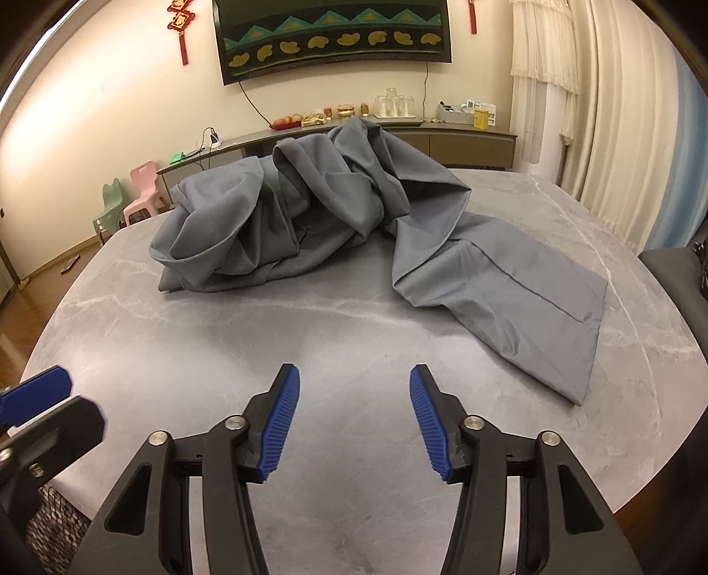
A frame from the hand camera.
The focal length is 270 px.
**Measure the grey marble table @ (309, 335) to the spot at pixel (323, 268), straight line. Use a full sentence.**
The vector from the grey marble table @ (309, 335) to the spot at pixel (323, 268) has a length of 9.9 centimeters.

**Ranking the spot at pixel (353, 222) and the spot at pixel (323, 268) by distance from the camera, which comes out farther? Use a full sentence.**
Between the spot at pixel (353, 222) and the spot at pixel (323, 268), the more distant from the lens is the spot at pixel (323, 268).

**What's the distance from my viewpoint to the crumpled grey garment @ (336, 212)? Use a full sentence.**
The crumpled grey garment @ (336, 212) lies at roughly 26.5 centimeters from the camera.

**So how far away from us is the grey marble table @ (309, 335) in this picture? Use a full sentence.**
The distance from the camera to the grey marble table @ (309, 335) comes out to 25.9 centimeters.

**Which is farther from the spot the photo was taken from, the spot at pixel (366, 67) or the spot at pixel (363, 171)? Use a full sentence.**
Of the spot at pixel (366, 67) and the spot at pixel (363, 171), the more remote from the camera is the spot at pixel (366, 67).

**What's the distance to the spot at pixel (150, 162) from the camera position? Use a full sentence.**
The spot at pixel (150, 162) lies at roughly 146.9 centimeters from the camera.

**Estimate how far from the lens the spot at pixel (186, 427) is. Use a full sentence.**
Along the camera's viewing axis, the spot at pixel (186, 427) is 19.3 centimeters out.

